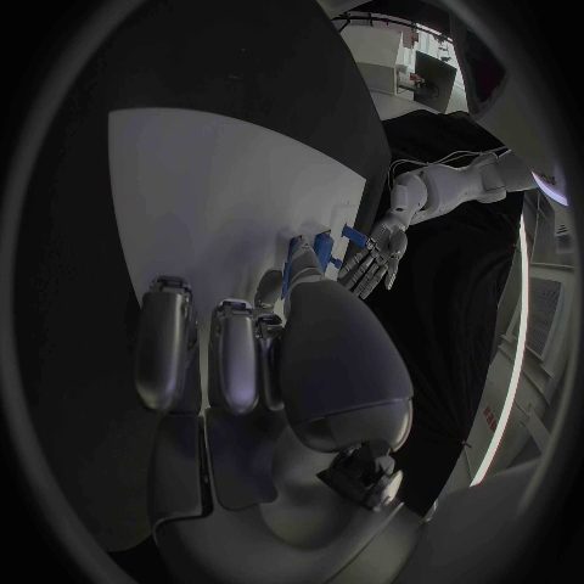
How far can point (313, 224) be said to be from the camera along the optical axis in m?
0.178

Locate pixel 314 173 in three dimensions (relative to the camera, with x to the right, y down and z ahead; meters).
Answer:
(0.026, -0.091, 0.141)

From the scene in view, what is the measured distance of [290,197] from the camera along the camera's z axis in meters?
0.129

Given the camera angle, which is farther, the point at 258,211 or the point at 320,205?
the point at 320,205

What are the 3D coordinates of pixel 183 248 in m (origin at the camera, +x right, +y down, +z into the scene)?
(-0.056, -0.018, 0.076)

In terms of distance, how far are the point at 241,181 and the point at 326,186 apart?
11.7 cm

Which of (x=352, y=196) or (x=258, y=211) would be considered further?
(x=352, y=196)

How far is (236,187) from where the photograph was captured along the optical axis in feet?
0.284

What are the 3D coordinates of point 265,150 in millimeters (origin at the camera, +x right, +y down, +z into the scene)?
(-14, -73, 90)

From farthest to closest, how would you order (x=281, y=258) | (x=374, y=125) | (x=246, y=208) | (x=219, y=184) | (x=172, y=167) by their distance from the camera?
1. (x=374, y=125)
2. (x=281, y=258)
3. (x=246, y=208)
4. (x=219, y=184)
5. (x=172, y=167)

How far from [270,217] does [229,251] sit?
4.0cm

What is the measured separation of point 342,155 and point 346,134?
2.2 cm

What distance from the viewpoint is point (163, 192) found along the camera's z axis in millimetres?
56

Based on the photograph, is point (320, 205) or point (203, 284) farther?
point (320, 205)

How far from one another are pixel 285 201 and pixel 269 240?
2.9cm

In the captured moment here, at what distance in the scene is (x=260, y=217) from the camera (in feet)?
0.368

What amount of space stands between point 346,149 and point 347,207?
0.087 meters

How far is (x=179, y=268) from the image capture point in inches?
3.06

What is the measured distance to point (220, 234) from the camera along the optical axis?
0.301 ft

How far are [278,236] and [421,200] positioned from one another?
403 millimetres

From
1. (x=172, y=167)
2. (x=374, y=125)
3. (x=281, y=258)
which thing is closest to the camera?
(x=172, y=167)

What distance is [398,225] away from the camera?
31.9 cm

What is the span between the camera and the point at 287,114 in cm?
8.9
